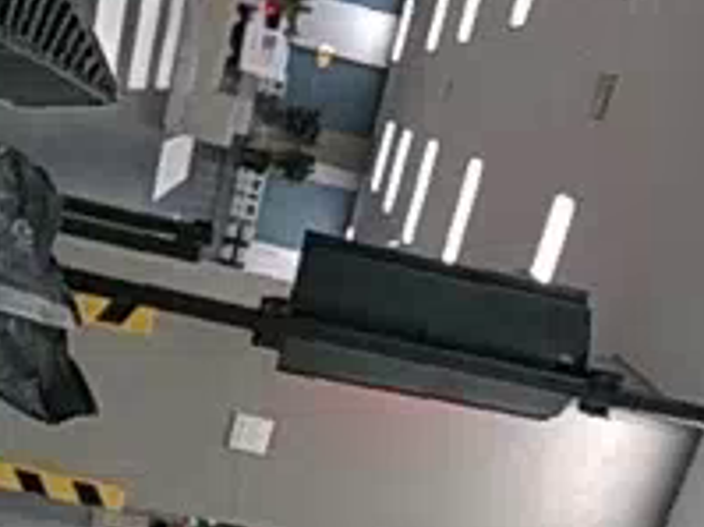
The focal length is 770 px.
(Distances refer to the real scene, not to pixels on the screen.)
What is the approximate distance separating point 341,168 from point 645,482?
9024 mm

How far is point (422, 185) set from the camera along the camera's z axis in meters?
8.416

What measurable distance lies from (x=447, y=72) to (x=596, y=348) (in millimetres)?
5836

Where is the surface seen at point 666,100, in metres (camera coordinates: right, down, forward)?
(1.428, -0.736, 3.454)

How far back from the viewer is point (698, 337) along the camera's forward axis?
9.015 feet

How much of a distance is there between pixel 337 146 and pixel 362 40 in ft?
4.900

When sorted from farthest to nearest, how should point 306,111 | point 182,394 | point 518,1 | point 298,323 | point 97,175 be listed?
point 306,111 > point 518,1 > point 97,175 > point 182,394 > point 298,323

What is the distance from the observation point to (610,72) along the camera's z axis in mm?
4183

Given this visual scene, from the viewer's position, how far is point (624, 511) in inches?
102.03

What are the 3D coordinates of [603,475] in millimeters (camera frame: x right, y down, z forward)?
(868, 734, 2558)

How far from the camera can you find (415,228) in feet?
27.540

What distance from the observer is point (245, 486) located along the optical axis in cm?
247.5

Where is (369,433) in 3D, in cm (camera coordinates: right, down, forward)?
(6.0, 55.5, 246.3)

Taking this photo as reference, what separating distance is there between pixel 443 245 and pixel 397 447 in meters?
4.668

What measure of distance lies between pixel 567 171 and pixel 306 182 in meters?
7.071

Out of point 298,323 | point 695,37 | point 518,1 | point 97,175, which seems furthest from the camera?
point 518,1

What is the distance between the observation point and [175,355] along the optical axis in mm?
2367

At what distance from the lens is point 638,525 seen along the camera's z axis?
261.1 cm

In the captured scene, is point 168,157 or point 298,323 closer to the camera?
point 298,323

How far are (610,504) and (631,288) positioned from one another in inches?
43.54

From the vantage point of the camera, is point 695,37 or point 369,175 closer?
point 695,37

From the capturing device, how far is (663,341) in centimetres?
297.6
